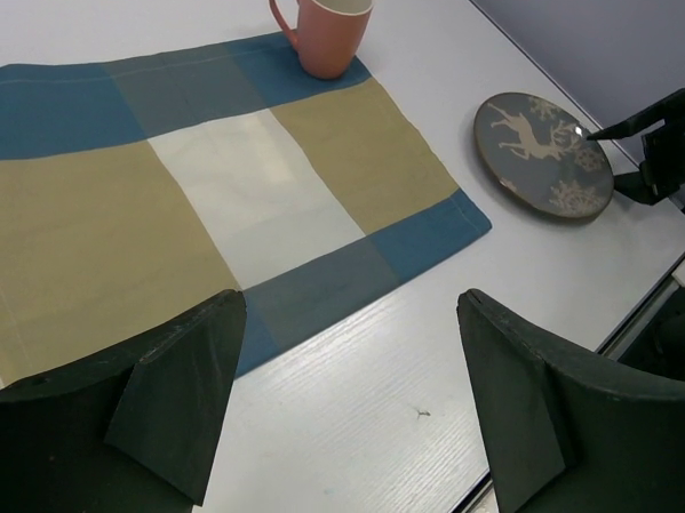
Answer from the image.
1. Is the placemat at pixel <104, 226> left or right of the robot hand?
That's left.
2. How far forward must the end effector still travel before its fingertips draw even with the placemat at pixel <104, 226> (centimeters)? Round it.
The placemat at pixel <104, 226> is 18 centimetres ahead.
